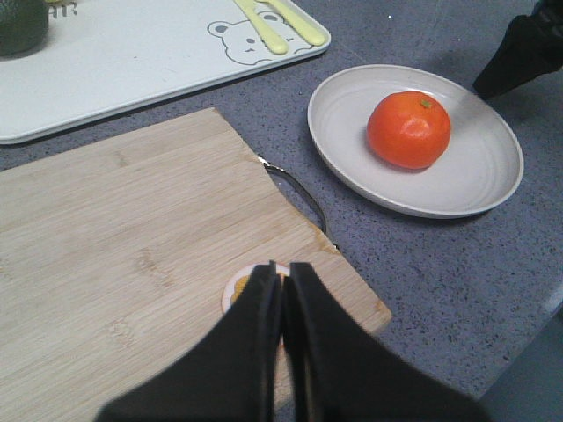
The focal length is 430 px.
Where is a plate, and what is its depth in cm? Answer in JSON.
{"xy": [475, 175], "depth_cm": 40.4}
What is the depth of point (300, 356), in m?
0.092
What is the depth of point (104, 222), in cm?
30.0
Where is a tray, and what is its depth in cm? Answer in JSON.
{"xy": [158, 62], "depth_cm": 44.7}
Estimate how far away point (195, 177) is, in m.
0.338
